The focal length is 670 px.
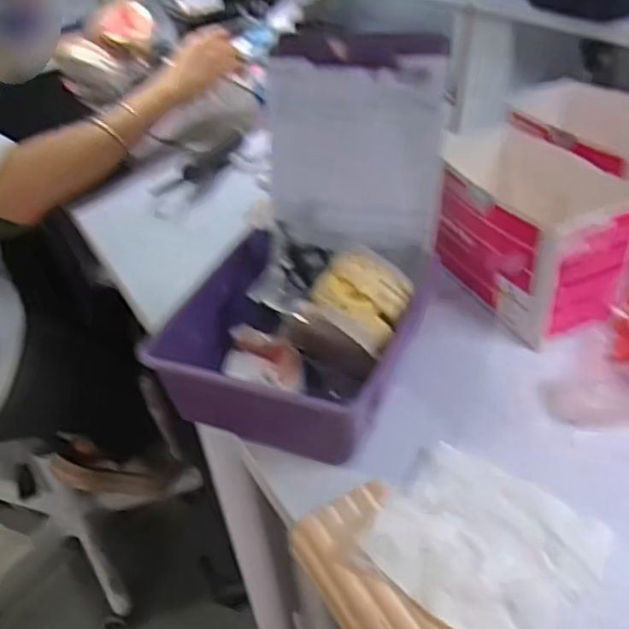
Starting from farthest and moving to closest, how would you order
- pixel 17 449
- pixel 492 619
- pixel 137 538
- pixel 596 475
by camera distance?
pixel 17 449 > pixel 137 538 > pixel 596 475 > pixel 492 619

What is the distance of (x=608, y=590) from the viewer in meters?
0.353

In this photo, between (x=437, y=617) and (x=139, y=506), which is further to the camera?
(x=139, y=506)

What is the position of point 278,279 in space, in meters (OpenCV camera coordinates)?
(-0.026, -0.025, 0.479)

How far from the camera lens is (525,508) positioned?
0.397 m

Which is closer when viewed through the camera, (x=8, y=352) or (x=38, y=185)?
(x=38, y=185)

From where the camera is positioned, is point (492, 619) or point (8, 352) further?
point (8, 352)

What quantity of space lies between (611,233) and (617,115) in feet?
0.655

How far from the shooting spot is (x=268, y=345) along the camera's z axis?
1.629 feet

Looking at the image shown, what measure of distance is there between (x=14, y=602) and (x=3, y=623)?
1.65 inches

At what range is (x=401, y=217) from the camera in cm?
50.9

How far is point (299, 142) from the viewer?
52.4 cm

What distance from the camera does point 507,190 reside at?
0.595m

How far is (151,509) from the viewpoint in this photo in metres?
1.326

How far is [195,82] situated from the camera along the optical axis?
2.815 feet

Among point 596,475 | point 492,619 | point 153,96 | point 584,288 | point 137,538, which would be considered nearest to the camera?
point 492,619

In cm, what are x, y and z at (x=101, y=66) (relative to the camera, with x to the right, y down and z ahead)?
(-32.4, -37.7, 101.3)

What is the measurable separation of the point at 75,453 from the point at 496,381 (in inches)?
39.11

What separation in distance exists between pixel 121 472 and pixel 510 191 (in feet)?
3.247

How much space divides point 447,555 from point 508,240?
232mm

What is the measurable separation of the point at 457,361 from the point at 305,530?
18.5 cm

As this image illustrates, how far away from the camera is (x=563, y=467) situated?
420mm

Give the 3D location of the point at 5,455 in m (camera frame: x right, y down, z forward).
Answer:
(-0.682, 0.312, 1.472)
